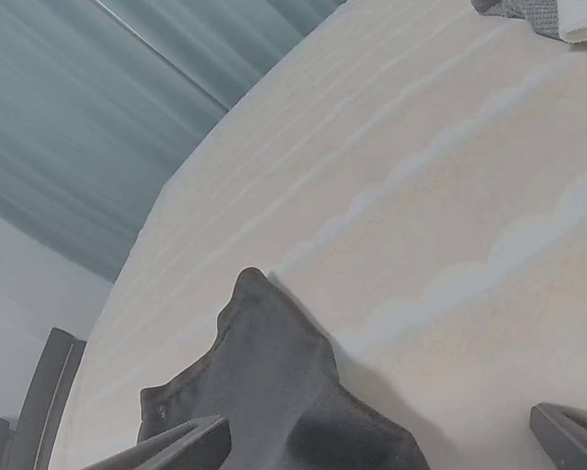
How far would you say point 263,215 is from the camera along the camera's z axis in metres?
0.288

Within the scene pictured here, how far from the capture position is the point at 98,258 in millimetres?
2252

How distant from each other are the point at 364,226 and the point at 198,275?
23.0cm

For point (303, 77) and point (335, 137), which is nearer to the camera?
point (335, 137)

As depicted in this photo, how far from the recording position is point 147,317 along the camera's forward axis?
1.440 feet

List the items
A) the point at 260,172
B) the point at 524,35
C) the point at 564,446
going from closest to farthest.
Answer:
the point at 564,446
the point at 524,35
the point at 260,172

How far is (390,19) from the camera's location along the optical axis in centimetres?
38.0

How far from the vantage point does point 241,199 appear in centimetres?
37.4

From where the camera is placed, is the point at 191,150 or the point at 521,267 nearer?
the point at 521,267

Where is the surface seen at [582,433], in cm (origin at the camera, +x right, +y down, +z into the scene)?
(6.0, 4.3, 4.6)

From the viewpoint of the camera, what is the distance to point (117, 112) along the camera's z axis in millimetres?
1492

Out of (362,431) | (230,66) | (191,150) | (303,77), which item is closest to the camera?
(362,431)

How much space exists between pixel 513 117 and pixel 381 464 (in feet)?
0.490

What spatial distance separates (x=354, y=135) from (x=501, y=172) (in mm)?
139

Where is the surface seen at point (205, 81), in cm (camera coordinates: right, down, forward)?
(-38.5, -63.4, 134.2)

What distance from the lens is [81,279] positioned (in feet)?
7.662

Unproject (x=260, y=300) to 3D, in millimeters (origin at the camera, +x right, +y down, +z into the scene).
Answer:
(-19, 36, 184)

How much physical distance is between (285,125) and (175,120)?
4.106ft

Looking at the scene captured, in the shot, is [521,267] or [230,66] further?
[230,66]

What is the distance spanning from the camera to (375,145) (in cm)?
20.5

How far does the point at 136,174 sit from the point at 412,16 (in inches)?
67.04

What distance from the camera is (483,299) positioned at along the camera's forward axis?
0.308 feet

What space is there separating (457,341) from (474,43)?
204 millimetres
